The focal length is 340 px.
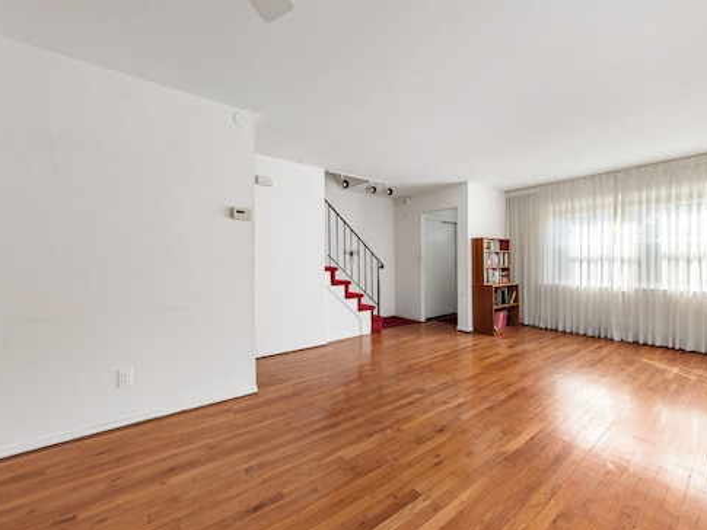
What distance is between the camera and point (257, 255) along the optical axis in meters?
4.51

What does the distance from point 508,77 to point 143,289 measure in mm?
3274

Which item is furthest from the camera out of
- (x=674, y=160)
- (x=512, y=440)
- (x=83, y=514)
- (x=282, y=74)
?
(x=674, y=160)

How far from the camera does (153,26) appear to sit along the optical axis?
223cm

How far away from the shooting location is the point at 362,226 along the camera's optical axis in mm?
6812

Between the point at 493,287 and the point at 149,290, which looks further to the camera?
the point at 493,287

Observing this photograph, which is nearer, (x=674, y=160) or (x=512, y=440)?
(x=512, y=440)

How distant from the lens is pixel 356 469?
6.51 feet

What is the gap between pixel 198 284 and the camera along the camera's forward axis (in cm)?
311

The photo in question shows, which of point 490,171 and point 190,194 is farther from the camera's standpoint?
point 490,171

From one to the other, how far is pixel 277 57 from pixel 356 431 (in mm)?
2710

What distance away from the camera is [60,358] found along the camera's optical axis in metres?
2.57

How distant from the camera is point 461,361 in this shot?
3962 millimetres

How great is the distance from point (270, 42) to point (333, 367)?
125 inches

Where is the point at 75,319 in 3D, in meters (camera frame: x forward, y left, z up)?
(2.63, 1.96, -0.40)

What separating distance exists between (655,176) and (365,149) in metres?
4.08

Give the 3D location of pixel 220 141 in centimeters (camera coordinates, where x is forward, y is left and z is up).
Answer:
(324, 117, 111)

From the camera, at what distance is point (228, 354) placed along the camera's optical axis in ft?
10.6

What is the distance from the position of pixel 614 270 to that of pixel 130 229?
6.06 meters

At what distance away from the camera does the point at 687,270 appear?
4.03 meters

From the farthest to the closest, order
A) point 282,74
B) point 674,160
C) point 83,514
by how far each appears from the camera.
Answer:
point 674,160 > point 282,74 > point 83,514

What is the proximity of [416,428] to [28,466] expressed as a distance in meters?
2.48

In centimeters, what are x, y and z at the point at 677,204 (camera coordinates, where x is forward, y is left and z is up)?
(412, -438, 81)
